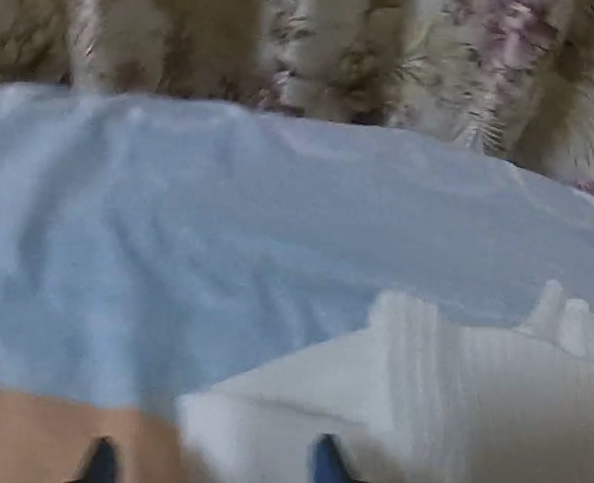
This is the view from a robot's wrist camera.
How much extra depth does pixel column 483, row 34 have over pixel column 227, row 310?
[A] 56.0 cm
[B] 37.5 cm
[C] 25.1 cm
[C] 25.1 cm

Camera-to-pixel column 300, row 217 range?
[A] 4.3 cm
[B] 7.7 cm
[C] 24.4 cm
[D] 13.7 cm
[C] 24.4 cm

What depth would a depth sensor at the camera report for pixel column 307, row 290?
[A] 10.4 cm
[B] 20.9 cm
[B] 20.9 cm

Of pixel column 269, row 51 and pixel column 99, row 332, which is a longer way from the camera?
[A] pixel column 99, row 332
[B] pixel column 269, row 51
[B] pixel column 269, row 51

Give me the depth of pixel column 74, row 15.
[A] 39.4 cm
[B] 12.5 cm
[C] 26.9 cm
[D] 18.3 cm
[A] 39.4 cm

Checking: how far is pixel column 74, row 15 from pixel column 300, row 217?
[A] 48.9 cm
[B] 69.2 cm
[C] 34.6 cm
[C] 34.6 cm

